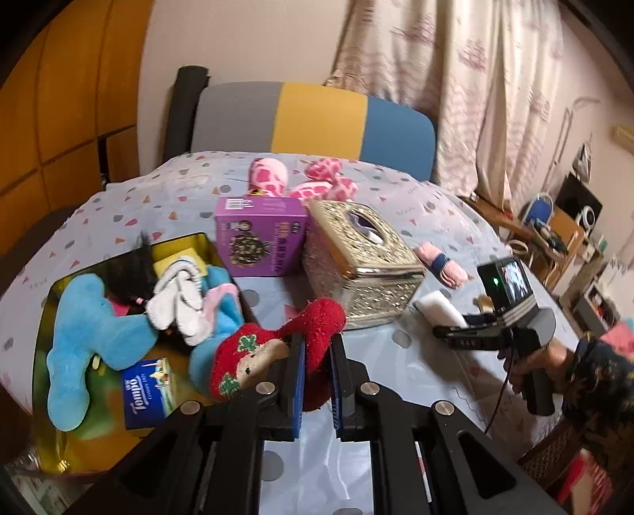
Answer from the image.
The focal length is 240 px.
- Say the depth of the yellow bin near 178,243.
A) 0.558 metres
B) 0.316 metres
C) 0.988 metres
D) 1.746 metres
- B
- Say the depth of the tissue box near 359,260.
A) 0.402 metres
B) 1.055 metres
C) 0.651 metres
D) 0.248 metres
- D
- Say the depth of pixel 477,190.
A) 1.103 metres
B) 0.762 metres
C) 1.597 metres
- A
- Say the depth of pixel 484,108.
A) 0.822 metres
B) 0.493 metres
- A
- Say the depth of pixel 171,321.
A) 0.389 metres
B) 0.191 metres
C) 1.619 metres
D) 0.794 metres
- B
